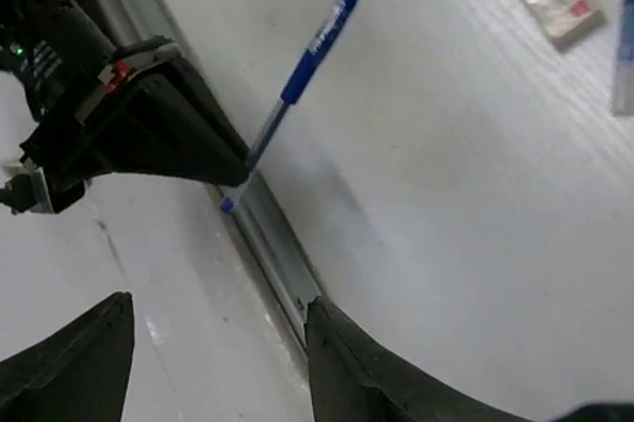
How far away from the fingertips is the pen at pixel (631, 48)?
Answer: 32.2 centimetres.
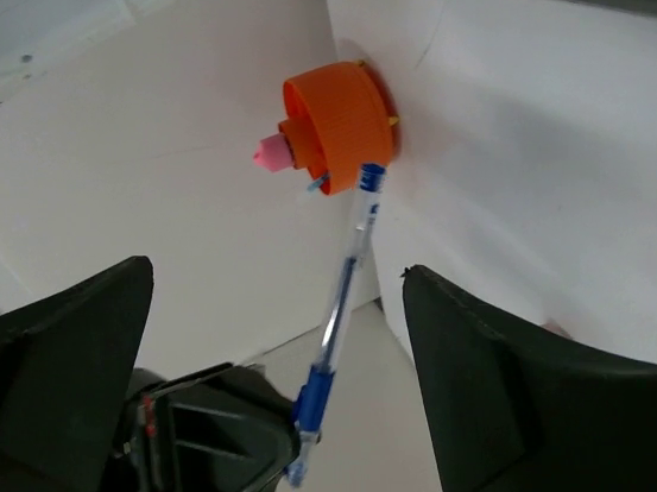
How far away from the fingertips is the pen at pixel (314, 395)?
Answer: 6.2 centimetres.
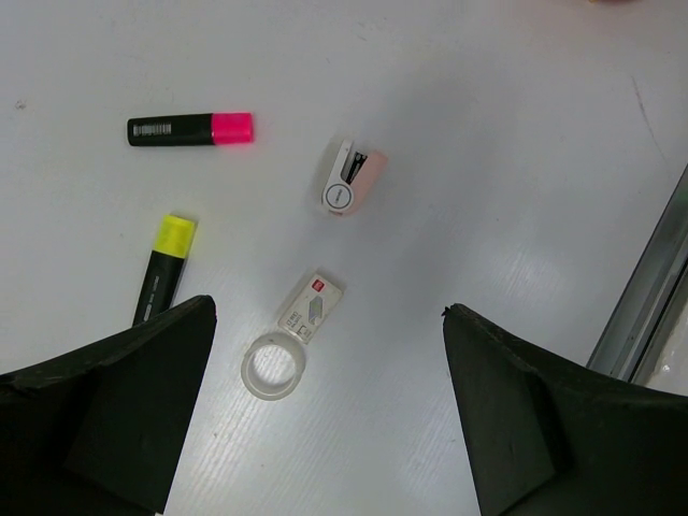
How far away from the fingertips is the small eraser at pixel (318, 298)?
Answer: 20.7 centimetres.
